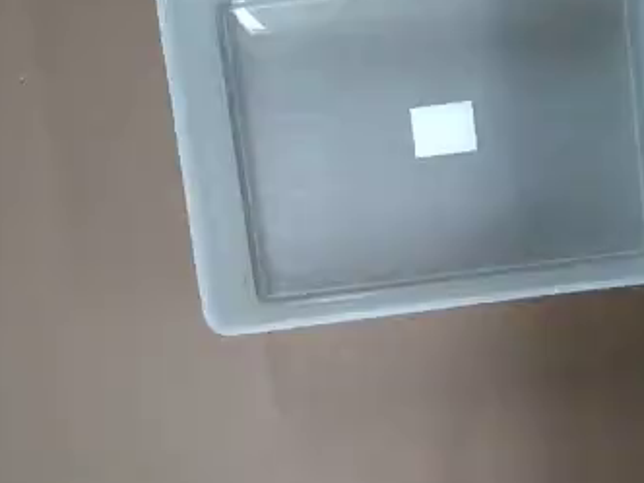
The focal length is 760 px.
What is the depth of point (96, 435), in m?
0.577
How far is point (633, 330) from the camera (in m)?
0.566
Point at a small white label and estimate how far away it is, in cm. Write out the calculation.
Position in the image: (443, 130)
Endpoints: (412, 133), (473, 125)
Apparent size = √((473 - 412)² + (133 - 125)²) = 62 px
Physical size ≈ 4.6 cm
Distance = focal length × physical size / apparent size = 760 × 4.6 / 62 = 56.4 cm
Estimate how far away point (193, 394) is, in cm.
57.4
